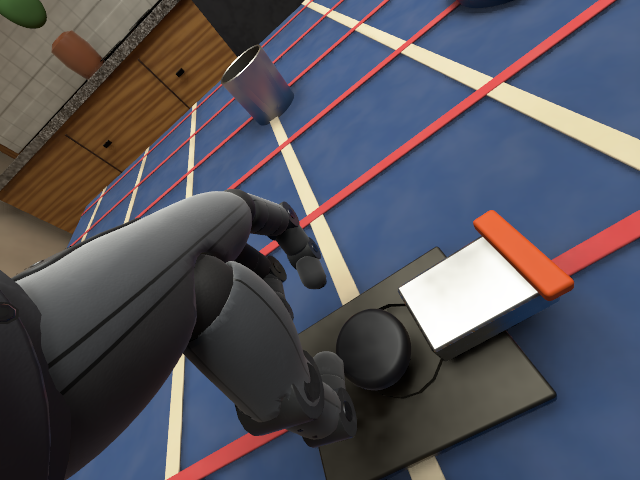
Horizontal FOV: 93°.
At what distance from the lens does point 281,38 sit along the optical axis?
70.2 centimetres

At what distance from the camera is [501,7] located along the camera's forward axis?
1.029 ft

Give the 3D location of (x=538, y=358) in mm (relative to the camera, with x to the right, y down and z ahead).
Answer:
(109, 59, 153)

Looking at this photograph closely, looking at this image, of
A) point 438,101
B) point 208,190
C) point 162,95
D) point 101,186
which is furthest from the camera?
point 101,186

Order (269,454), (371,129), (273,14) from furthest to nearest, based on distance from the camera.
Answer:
(273,14) > (371,129) > (269,454)

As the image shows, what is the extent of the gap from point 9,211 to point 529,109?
368.3 centimetres

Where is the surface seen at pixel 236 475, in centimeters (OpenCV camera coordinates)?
(-5.8, 16.2, 21.1)

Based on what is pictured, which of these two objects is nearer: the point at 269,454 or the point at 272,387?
the point at 272,387

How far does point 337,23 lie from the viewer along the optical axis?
552mm

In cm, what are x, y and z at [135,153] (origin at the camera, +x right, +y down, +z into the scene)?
(-149.0, -69.9, 247.1)

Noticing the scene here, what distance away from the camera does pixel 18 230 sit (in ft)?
8.46

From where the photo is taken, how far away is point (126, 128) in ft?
7.66

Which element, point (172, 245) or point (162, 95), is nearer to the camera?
point (172, 245)

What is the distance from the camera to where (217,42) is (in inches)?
84.04

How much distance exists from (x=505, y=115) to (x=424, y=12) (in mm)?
251

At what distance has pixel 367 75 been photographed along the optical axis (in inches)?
15.21

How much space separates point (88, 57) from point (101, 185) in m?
0.97

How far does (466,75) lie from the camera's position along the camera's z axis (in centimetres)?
28.6

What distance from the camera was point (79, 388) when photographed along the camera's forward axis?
5.1 centimetres

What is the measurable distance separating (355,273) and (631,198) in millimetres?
168

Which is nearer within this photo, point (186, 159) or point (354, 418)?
point (354, 418)

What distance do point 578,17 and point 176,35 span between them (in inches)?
96.72

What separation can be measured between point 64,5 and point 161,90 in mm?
976
